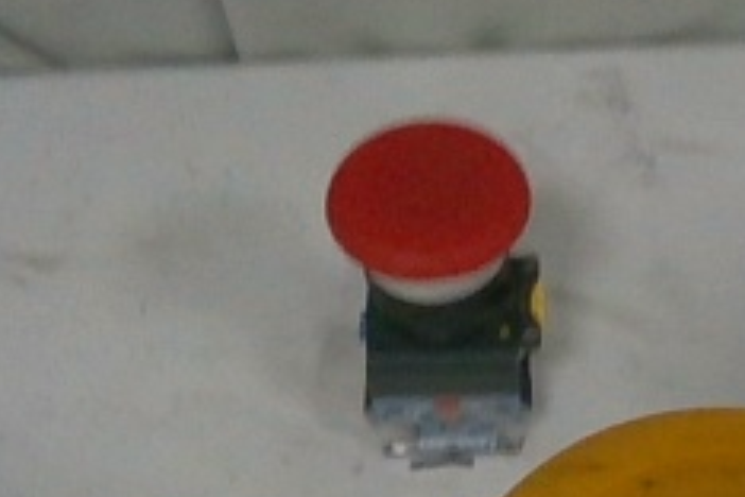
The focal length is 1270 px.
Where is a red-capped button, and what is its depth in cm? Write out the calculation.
Location: (431, 202)
Opposite edges: (326, 200), (530, 200)
Size in pixels = 530 - 326 = 204 px
True size: about 3.8 cm
Depth = focal length * true size / size in pixels = 1270 * 3.8 / 204 = 23.7 cm
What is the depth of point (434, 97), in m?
0.35
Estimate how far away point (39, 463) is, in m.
0.29
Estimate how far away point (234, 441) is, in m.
0.30
